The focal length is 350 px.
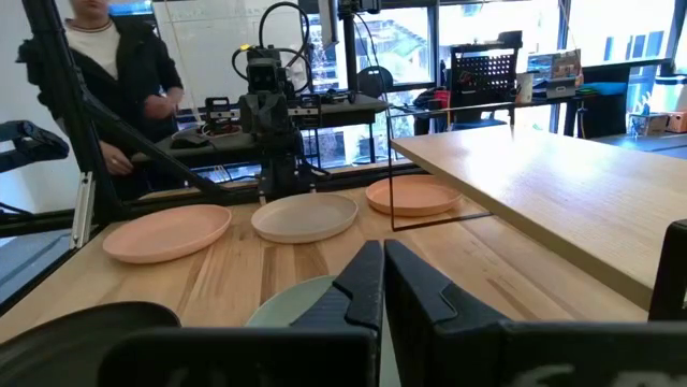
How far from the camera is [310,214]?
0.656 meters

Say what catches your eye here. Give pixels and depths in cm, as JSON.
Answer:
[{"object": "person", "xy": [108, 65], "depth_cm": 107.1}]

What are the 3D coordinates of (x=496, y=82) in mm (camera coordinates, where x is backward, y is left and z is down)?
(-2262, -955, -733)

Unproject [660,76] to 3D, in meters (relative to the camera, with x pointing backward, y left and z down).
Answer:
(-3.774, -3.396, -1.288)

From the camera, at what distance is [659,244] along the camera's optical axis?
0.588 ft

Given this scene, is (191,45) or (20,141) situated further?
(191,45)

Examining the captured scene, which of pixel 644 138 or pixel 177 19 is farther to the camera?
pixel 644 138

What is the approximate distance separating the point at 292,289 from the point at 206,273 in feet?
0.510

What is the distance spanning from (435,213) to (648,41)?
4746 millimetres

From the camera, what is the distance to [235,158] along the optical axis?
1.075m

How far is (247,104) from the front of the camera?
529 millimetres

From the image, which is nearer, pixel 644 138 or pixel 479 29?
pixel 479 29

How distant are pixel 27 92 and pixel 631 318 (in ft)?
10.510

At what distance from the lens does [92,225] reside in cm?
69.0

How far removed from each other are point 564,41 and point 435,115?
7.882 feet

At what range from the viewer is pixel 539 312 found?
0.354 meters

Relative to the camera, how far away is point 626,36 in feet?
12.116

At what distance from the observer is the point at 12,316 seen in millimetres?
425
